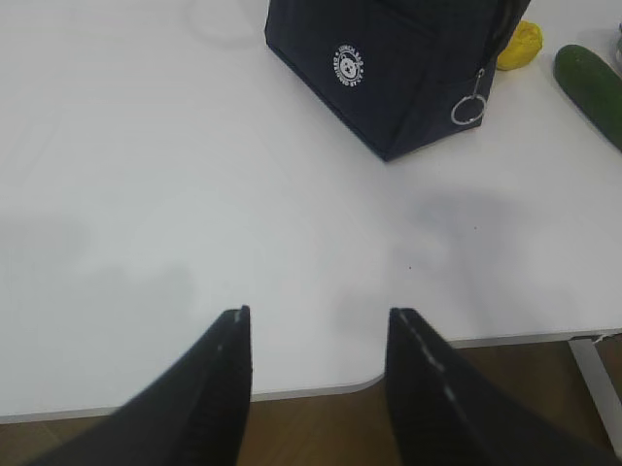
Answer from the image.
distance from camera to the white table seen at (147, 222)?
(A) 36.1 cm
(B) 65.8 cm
(A) 36.1 cm
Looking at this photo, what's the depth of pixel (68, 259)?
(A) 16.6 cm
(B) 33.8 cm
(B) 33.8 cm
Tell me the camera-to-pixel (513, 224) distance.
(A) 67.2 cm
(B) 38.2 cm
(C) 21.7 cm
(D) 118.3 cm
(B) 38.2 cm
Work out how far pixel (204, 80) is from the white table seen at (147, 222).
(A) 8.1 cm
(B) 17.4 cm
(B) 17.4 cm
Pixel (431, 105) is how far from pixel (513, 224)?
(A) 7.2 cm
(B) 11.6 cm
(B) 11.6 cm
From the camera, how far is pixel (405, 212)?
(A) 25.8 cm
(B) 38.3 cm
(B) 38.3 cm
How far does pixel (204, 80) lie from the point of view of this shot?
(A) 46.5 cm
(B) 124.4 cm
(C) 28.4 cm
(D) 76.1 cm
(A) 46.5 cm
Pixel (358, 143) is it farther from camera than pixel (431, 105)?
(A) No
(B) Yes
(B) Yes
